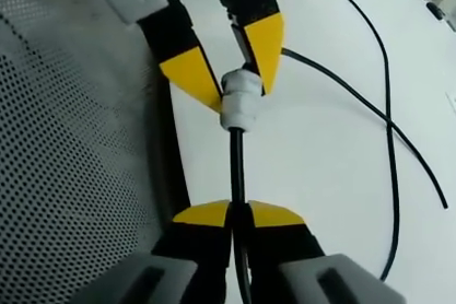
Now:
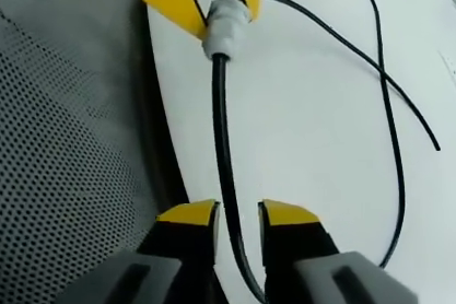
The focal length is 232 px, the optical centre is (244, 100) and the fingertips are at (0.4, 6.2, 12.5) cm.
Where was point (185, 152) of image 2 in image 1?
[196, 187]
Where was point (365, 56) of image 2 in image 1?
[373, 106]
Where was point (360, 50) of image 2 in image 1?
[368, 101]
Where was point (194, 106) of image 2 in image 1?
[206, 145]
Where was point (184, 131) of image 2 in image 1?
[196, 168]
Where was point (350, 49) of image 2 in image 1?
[358, 100]
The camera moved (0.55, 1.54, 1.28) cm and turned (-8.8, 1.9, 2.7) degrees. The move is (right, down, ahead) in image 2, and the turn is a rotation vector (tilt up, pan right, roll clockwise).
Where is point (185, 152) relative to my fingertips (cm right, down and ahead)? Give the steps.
In image 1: (196, 187)
Lens distortion: too large to triangulate
Depth ≈ 18.9 cm
Right of the camera ≈ -5.0 cm
Down from the camera ≈ 4.4 cm
From the fingertips = (right, down, depth) - fingertips = (-5.0, 4.4, 18.9) - (0.4, 6.2, 12.5) = (-5.4, -1.8, 6.4) cm
Between the fingers? no
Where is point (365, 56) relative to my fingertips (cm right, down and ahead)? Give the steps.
In image 1: (373, 106)
Lens distortion: too large to triangulate
Depth ≈ 28.2 cm
Right of the camera ≈ 16.6 cm
Down from the camera ≈ -6.1 cm
From the fingertips = (right, down, depth) - fingertips = (16.6, -6.1, 28.2) - (0.4, 6.2, 12.5) = (16.2, -12.3, 15.7) cm
Between the fingers? no
